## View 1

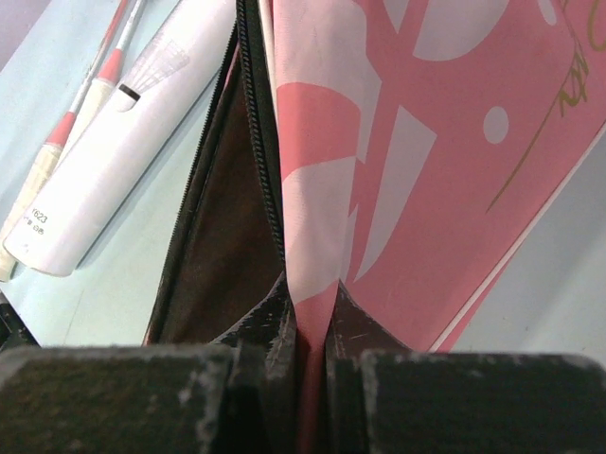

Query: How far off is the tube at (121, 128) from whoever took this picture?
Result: 382mm
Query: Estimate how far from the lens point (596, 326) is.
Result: 234mm
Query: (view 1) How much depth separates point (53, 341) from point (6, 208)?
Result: 100mm
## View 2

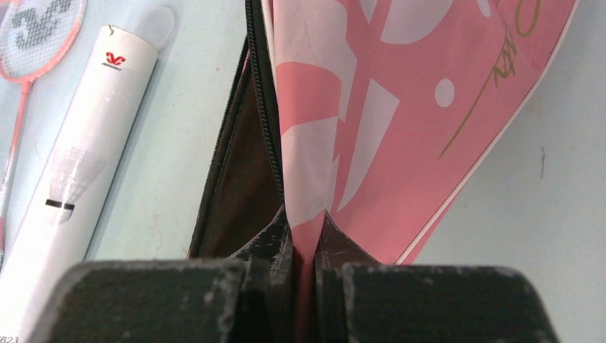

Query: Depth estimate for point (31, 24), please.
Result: 524mm
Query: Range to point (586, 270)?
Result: 214mm
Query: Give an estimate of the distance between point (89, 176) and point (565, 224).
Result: 468mm
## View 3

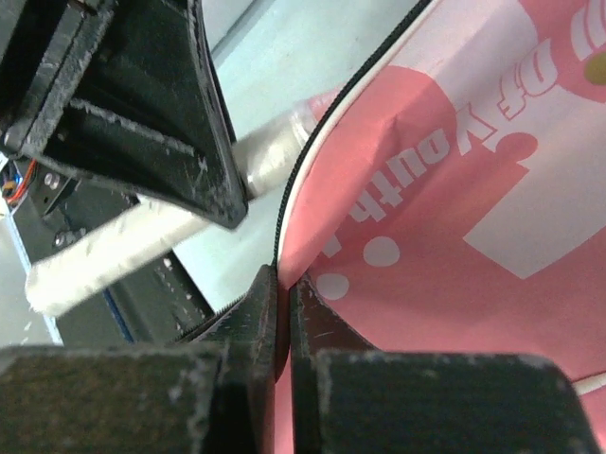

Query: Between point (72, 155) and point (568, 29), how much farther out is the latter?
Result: 39mm
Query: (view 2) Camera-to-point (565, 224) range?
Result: 224mm
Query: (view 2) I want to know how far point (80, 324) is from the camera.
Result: 31mm
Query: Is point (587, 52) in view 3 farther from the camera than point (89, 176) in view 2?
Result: no
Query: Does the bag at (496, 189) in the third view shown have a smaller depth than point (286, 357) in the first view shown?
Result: no
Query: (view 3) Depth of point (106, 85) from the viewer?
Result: 128mm
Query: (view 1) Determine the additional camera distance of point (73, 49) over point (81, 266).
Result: 133mm
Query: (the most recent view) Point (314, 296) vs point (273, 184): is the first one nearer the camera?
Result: yes
